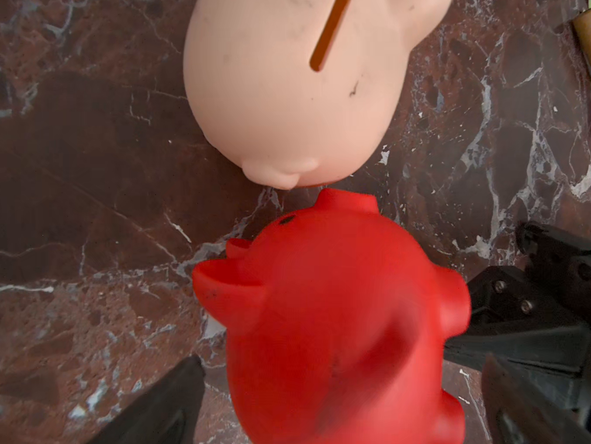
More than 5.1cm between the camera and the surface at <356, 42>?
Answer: yep
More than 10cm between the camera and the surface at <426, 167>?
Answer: yep
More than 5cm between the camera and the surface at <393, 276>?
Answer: yep
